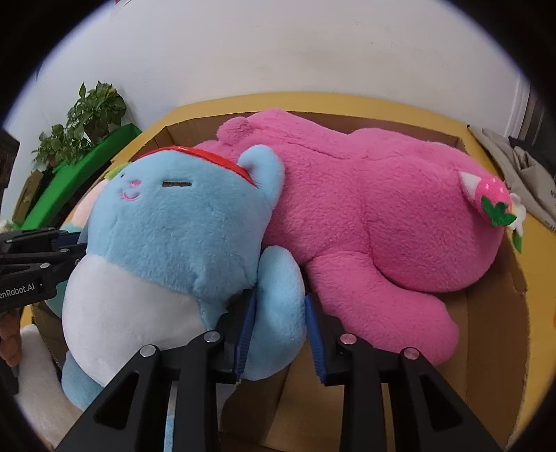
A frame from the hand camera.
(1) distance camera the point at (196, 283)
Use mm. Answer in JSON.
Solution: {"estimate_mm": 88}
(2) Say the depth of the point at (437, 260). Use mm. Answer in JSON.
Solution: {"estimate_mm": 109}
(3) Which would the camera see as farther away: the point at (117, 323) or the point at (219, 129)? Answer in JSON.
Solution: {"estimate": "point at (219, 129)"}
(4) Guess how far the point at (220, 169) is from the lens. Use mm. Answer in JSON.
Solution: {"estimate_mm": 104}
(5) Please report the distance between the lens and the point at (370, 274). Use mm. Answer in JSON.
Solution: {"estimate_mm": 135}
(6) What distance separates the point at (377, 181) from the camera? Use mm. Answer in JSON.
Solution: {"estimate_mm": 122}
